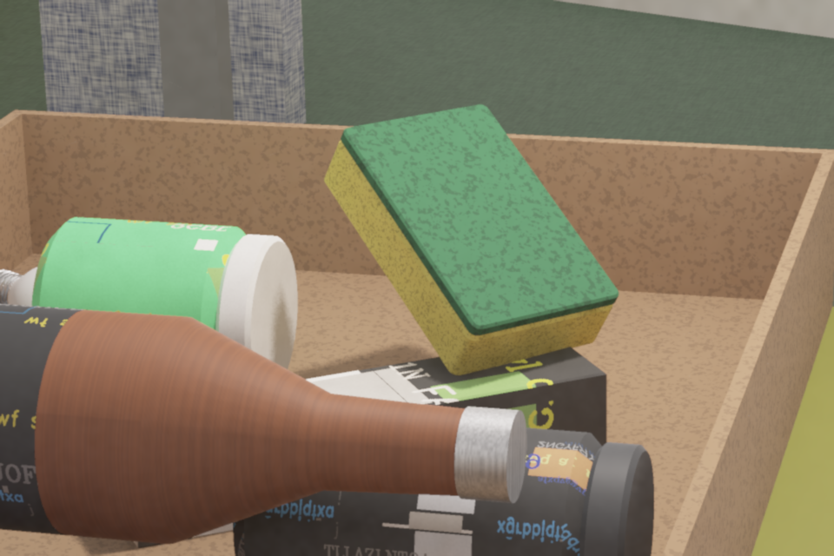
Please verify whether the lens is less than 200 cm from the sponge at column 469, row 238. Answer yes or no. yes
Let me know the depth of the bottle at column 208, row 432. 84.5 cm
What is the distance between the camera and point column 454, row 322? 102.4 cm
